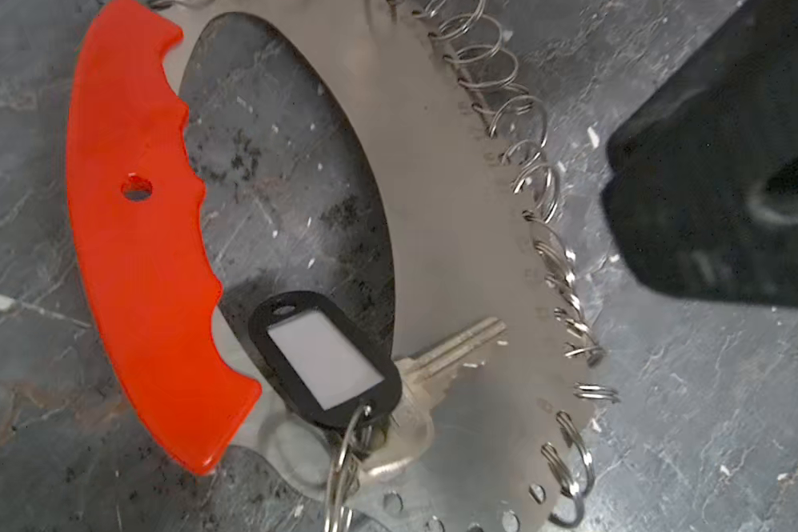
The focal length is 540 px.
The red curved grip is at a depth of 15.0 cm.
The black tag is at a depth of 14.0 cm.
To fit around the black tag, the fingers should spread 2.6 cm.
